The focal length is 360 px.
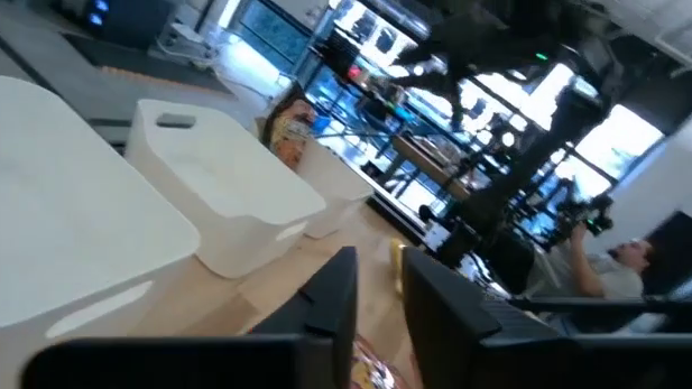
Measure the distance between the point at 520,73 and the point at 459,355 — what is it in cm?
49.8

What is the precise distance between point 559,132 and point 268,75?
3.394m

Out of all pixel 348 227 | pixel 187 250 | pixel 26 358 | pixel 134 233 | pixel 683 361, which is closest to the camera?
pixel 683 361

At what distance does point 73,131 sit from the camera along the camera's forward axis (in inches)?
10.77

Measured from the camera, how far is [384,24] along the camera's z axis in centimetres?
330.8

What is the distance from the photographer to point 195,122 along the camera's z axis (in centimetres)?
45.3

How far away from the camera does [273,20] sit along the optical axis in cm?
370.1

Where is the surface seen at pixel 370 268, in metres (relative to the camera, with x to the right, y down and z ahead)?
(0.038, 0.115, 0.563)

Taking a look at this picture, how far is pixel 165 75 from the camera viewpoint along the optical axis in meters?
2.917

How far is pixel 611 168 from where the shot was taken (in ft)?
7.183

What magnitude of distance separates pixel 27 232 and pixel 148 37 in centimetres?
330.5

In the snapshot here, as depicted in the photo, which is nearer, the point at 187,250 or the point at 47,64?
the point at 187,250

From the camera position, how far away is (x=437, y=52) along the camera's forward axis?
0.484 m

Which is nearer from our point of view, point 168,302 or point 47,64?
point 168,302

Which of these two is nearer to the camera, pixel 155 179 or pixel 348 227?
pixel 155 179

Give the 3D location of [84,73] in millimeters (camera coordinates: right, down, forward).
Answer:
(-1684, -780, 2327)

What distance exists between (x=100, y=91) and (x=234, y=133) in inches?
91.99

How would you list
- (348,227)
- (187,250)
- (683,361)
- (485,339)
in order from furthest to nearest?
1. (348,227)
2. (187,250)
3. (485,339)
4. (683,361)

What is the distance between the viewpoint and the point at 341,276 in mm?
84

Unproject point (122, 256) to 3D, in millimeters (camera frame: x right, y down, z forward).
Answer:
(-165, 46, 265)

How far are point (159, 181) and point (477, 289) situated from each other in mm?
351

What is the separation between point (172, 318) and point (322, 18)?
3696 mm

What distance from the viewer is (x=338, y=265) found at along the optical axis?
0.092 meters
